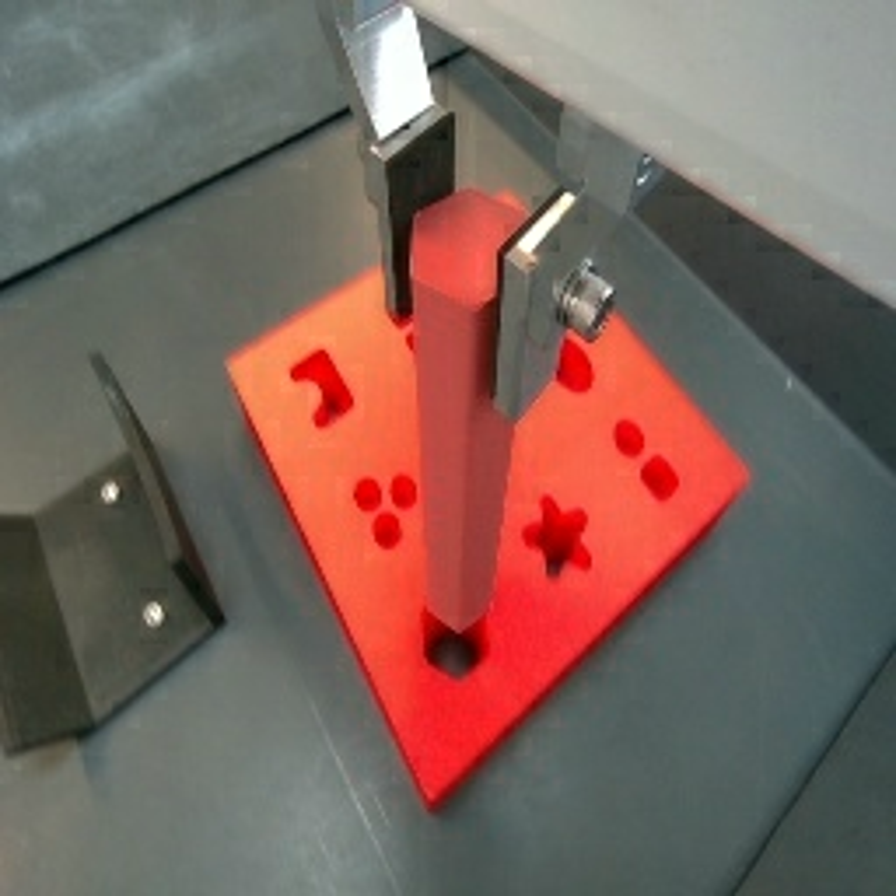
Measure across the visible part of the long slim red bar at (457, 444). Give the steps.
True span ~ 14.1 cm
Edge pixels: (449, 624), (470, 190)
Apparent span = sqrt((470 - 449)**2 + (624 - 190)**2) = 435 px
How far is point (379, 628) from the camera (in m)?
0.274
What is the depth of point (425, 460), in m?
0.173
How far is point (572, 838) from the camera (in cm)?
28.1
